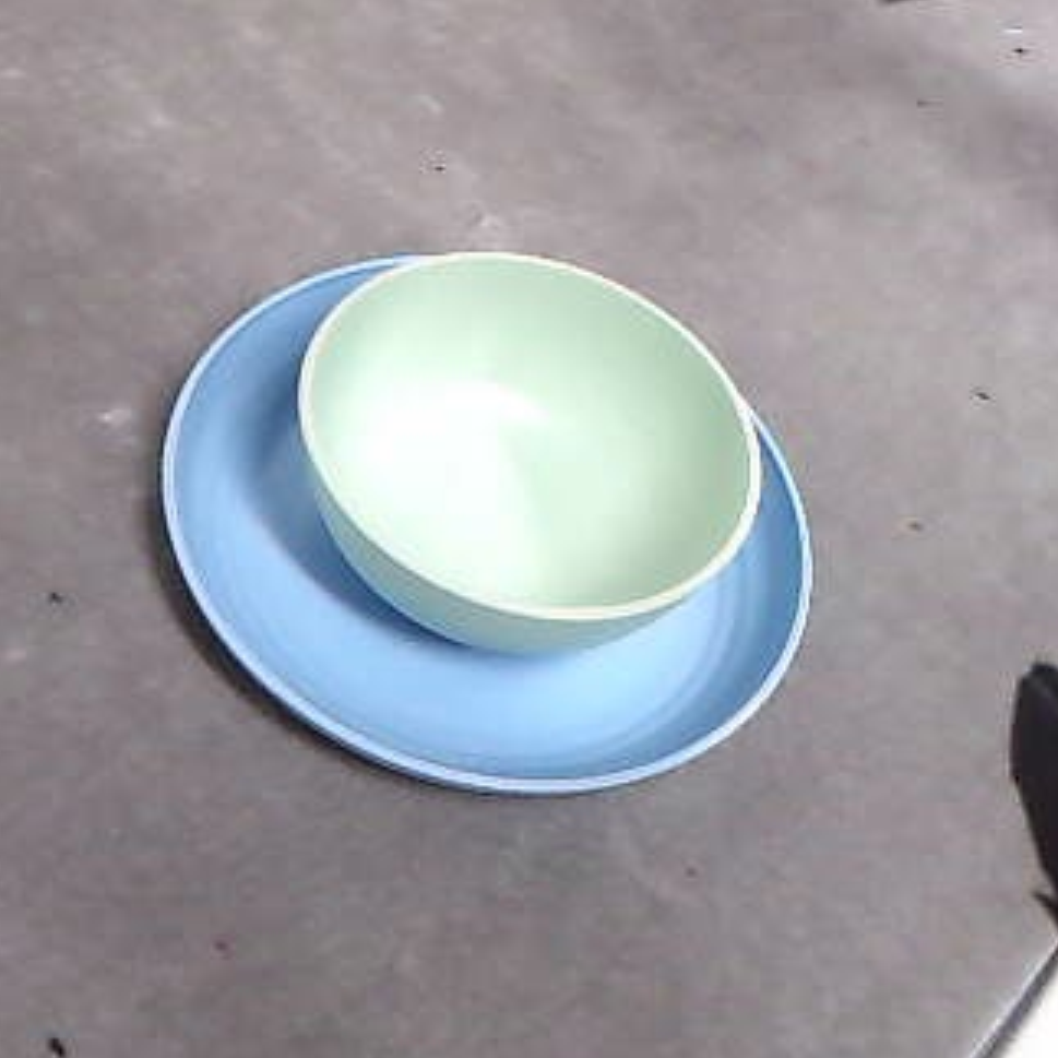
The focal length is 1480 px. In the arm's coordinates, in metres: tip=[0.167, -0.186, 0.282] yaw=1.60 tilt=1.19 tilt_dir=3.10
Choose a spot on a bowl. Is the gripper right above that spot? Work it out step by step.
Bowl: at (529, 437)
Where the gripper would land: below the image
Error right in the image ≈ 0.061 m
Error up in the image ≈ 0.270 m
Image right, in the arm's axes = (cos(yaw), sin(yaw)) = (cos(1.60), sin(1.60)) = (-0.029, 1.000)
Image up, in the arm's axes = (-sin(yaw), cos(yaw)) = (-1.000, -0.029)
Move = error right × image right + error up × image up = 0.061 × (-0.029, 1.000) + 0.270 × (-1.000, -0.029) = (-0.272, 0.053) m
Goal = tip + move = (0.167, -0.186) + (-0.272, 0.053) = (-0.105, -0.133) m
Distance to move = √((-0.272)² + 0.053²) = 0.277 m
Lined up (within 0.02 m)? 0.277 ≥ 0.02, so no
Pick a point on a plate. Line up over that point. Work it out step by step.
Plate: at (384, 702)
Where the gripper would land: below the image
Error right in the image ≈ 0.019 m
Error up in the image ≈ 0.169 m
Image right, in the arm's axes = (cos(yaw), sin(yaw)) = (cos(1.60), sin(1.60)) = (-0.029, 1.000)
Image up, in the arm's axes = (-sin(yaw), cos(yaw)) = (-1.000, -0.029)
Move = error right × image right + error up × image up = 0.019 × (-0.029, 1.000) + 0.169 × (-1.000, -0.029) = (-0.170, 0.014) m
Goal = tip + move = (0.167, -0.186) + (-0.170, 0.014) = (-0.003, -0.172) m
Distance to move = √((-0.170)² + 0.014²) = 0.171 m
Lined up before moving (within 0.02 m)? 0.171 ≥ 0.02, so no
